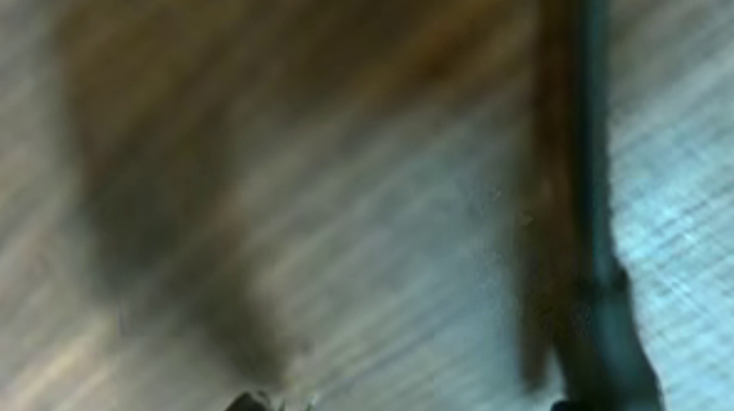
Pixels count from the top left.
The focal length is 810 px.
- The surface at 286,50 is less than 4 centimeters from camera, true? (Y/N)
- N
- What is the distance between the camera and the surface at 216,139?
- 8.8 centimeters
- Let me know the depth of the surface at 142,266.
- 9.8 centimeters
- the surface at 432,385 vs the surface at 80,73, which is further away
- the surface at 432,385
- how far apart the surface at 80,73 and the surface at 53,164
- 1.2 centimeters
